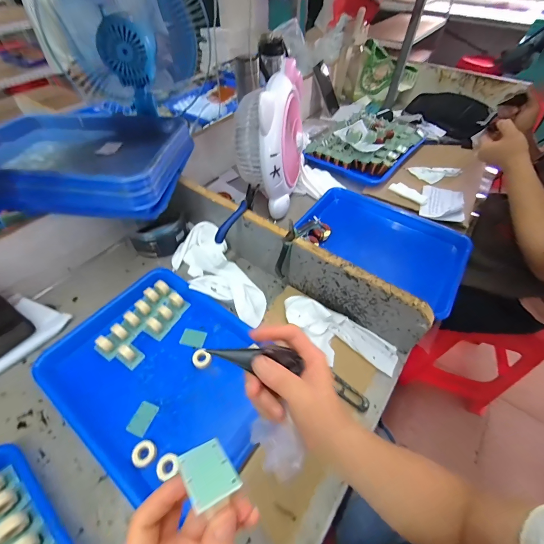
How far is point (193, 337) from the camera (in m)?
0.473
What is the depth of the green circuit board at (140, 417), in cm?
39.8
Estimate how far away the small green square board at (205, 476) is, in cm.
17.0
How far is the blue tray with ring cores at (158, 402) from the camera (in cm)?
43.2
